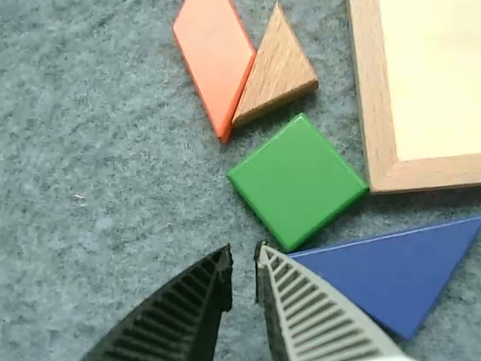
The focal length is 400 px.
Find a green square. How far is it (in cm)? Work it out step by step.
Position in the image: (296, 181)
Endpoints: (256, 214), (336, 149)
Size in the image = sqrt((336 - 256)**2 + (214 - 149)**2) = 103 px
Physical size ~ 3.5 cm
Distance = focal length * physical size / size in the image = 400 * 3.5 / 103 = 13.6 cm
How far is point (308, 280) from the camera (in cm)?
10.6
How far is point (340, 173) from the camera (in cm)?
13.5
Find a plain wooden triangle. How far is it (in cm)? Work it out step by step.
Position in the image: (282, 76)
Endpoints: (253, 63), (316, 87)
Size in the image = sqrt((316 - 253)**2 + (87 - 63)**2) = 67 px
Physical size ~ 2.4 cm
Distance = focal length * physical size / size in the image = 400 * 2.4 / 67 = 14.3 cm
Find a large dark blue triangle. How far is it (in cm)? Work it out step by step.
Position in the image: (393, 274)
Endpoints: (387, 235), (408, 338)
Size in the image = sqrt((408 - 387)**2 + (338 - 235)**2) = 105 px
Physical size ~ 3.2 cm
Distance = focal length * physical size / size in the image = 400 * 3.2 / 105 = 12.2 cm
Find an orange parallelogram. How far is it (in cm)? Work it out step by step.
Position in the image: (211, 36)
Endpoints: (189, 72), (251, 45)
Size in the image = sqrt((251 - 189)**2 + (72 - 45)**2) = 68 px
Physical size ~ 2.5 cm
Distance = focal length * physical size / size in the image = 400 * 2.5 / 68 = 14.7 cm
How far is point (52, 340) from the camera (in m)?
0.154
